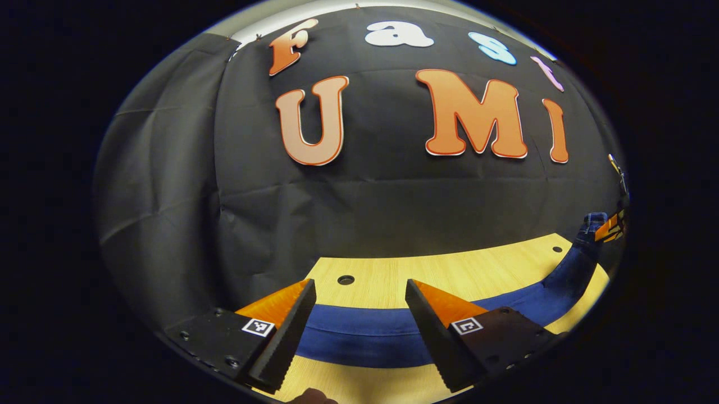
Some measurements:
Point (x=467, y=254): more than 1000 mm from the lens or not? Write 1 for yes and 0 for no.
0
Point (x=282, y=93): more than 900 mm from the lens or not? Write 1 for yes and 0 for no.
0
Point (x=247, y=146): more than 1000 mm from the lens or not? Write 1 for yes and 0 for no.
0
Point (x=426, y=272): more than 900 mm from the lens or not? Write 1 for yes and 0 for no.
0
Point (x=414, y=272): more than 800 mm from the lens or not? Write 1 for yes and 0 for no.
0
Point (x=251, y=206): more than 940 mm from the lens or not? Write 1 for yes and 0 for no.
0
